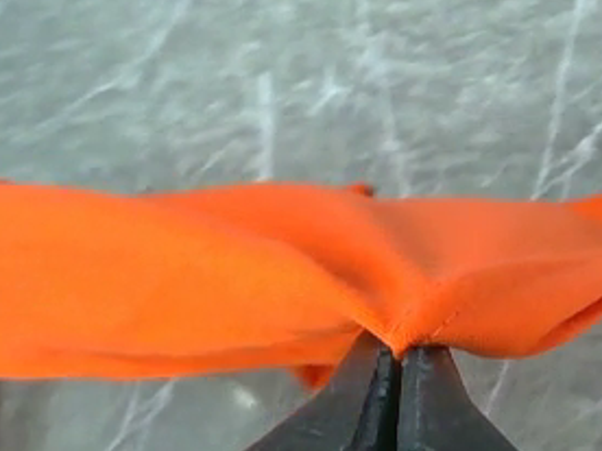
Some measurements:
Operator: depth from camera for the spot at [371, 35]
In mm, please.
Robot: About 711 millimeters.
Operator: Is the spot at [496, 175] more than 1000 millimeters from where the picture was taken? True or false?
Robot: False.
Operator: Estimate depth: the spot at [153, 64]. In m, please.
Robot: About 0.814 meters.
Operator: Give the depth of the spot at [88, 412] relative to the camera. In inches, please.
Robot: About 29.0 inches.
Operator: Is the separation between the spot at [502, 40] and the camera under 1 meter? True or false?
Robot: True.
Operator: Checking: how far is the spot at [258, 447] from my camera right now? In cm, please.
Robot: About 9.3 centimeters.
